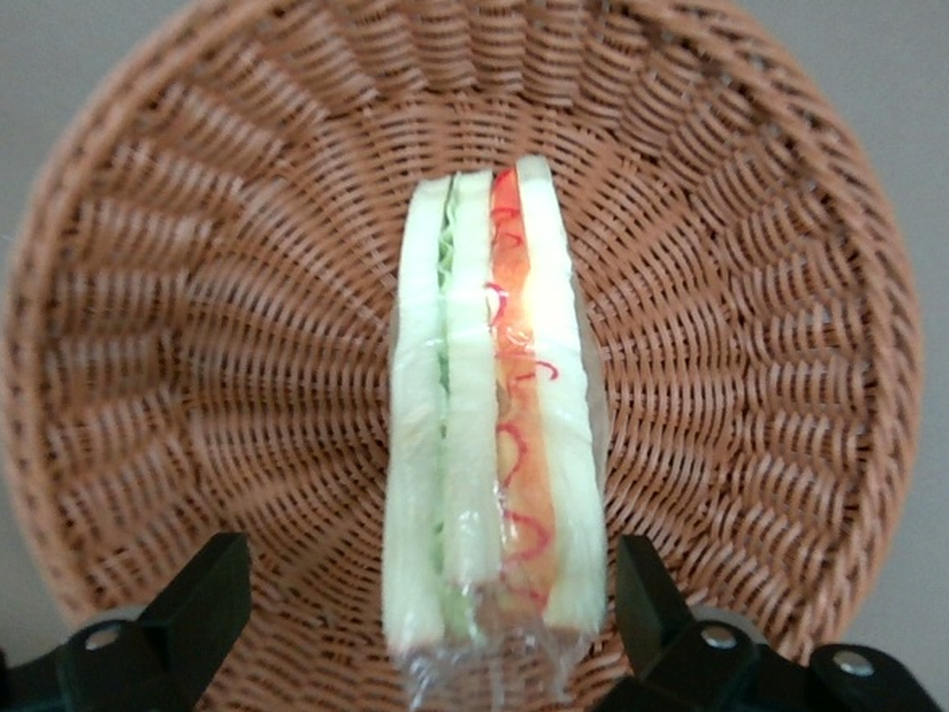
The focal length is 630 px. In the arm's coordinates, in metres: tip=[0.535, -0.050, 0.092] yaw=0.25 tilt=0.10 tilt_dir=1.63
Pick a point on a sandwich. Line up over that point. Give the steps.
Sandwich: at (489, 433)
Spot straight below the gripper: (437, 544)
Error right in the picture ≈ 0.013 m
Error up in the picture ≈ 0.034 m
Picture right, in the arm's axes = (cos(yaw), sin(yaw)) = (cos(0.25), sin(0.25)) = (0.969, 0.247)
Picture up, in the arm's axes = (-sin(yaw), cos(yaw)) = (-0.247, 0.969)
Move = error right * picture right + error up * picture up = 0.013 * (0.969, 0.247) + 0.034 * (-0.247, 0.969) = (0.004, 0.036) m
Target = tip + move = (0.535, -0.050) + (0.004, 0.036) = (0.539, -0.014) m
Length of the move = sqrt(0.004^2 + 0.036^2) = 0.036 m
Lined up before the move (within 0.02 m)? 0.036 >= 0.02, so no
